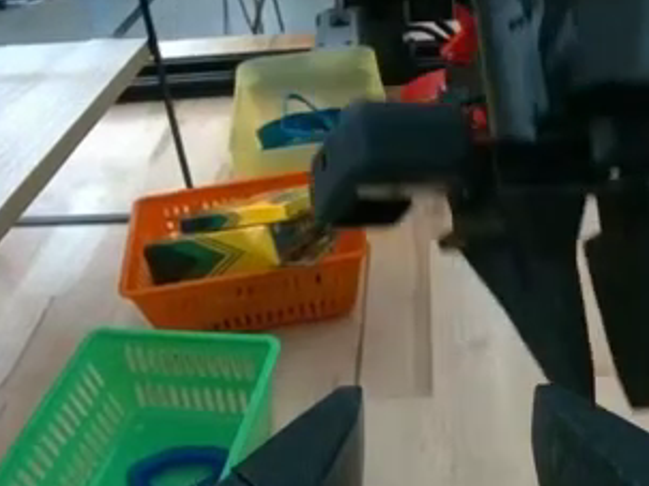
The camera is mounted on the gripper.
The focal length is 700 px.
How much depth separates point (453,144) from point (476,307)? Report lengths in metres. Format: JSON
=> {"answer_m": 0.245}
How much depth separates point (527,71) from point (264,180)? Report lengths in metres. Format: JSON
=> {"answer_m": 0.279}
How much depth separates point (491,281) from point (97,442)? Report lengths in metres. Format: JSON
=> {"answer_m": 0.140}
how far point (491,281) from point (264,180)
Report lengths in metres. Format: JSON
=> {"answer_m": 0.293}
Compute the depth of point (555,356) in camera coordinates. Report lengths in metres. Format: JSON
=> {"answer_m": 0.226}
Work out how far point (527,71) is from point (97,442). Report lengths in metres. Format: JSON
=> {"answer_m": 0.298}
